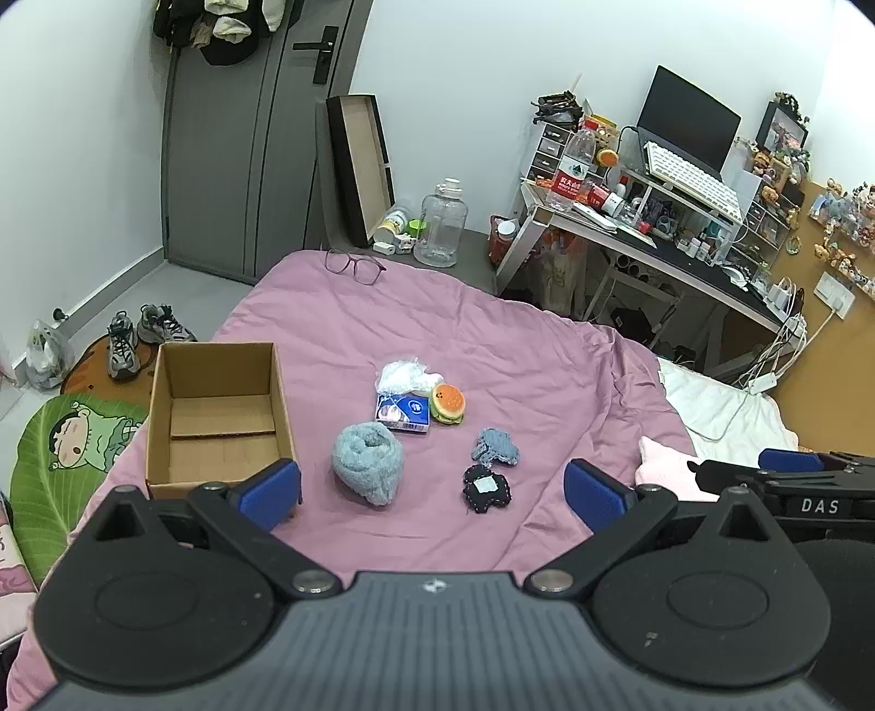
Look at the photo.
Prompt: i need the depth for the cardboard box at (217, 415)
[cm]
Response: Close to 48.2 cm.

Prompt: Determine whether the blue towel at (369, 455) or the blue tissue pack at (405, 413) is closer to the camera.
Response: The blue towel is the nearer one.

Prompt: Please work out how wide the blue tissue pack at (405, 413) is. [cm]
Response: Probably around 7.4 cm.

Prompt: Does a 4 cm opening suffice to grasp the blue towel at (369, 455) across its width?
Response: no

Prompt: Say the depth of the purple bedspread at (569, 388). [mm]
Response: Roughly 716 mm from the viewpoint.

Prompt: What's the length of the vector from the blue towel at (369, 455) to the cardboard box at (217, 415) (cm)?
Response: I'd say 21.8 cm.

